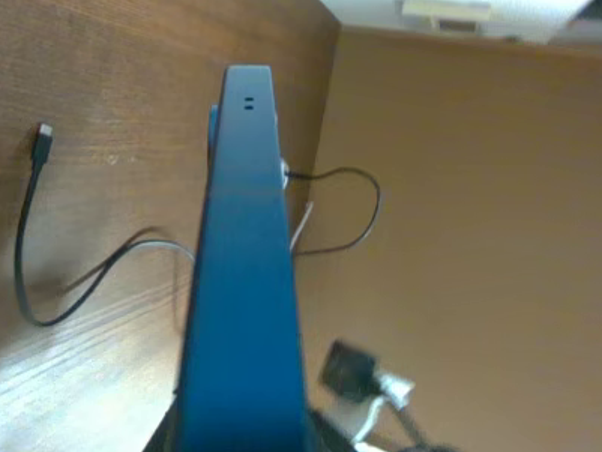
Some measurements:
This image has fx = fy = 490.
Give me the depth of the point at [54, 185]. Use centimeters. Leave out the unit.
33.1
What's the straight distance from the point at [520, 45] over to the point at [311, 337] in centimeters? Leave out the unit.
69.6
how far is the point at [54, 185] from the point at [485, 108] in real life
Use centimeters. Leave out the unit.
79.7
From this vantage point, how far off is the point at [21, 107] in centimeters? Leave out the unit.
28.7
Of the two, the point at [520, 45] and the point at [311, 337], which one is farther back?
point at [311, 337]
